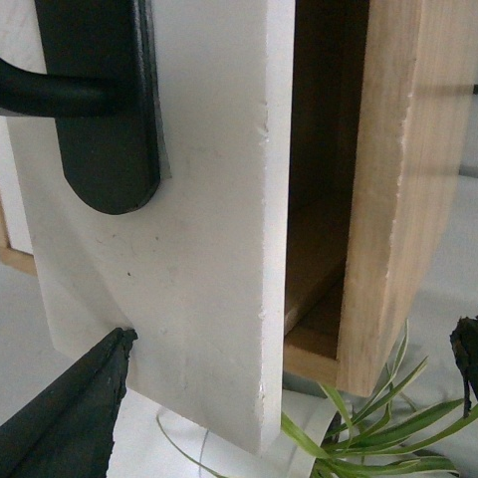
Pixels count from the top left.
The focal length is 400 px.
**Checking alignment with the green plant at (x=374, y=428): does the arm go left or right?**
right

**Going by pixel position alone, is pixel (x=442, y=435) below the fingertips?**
yes

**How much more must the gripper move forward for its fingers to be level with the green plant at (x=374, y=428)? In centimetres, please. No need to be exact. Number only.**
21

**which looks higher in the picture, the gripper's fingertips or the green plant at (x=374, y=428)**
the gripper's fingertips

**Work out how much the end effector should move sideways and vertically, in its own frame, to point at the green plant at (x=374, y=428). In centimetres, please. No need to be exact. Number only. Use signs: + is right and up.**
14, -34

